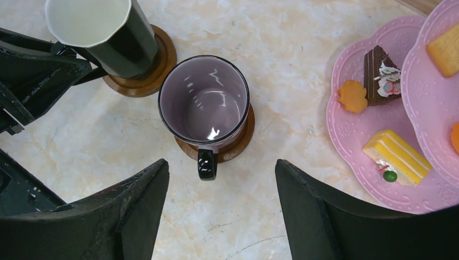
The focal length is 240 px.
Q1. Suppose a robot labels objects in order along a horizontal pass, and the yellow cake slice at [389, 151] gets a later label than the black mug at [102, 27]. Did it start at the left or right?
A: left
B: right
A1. A: left

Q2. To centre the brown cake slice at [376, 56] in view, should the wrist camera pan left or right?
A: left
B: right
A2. B: right

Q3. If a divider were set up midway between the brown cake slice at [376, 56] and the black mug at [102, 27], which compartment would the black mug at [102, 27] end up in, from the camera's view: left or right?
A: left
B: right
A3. A: left

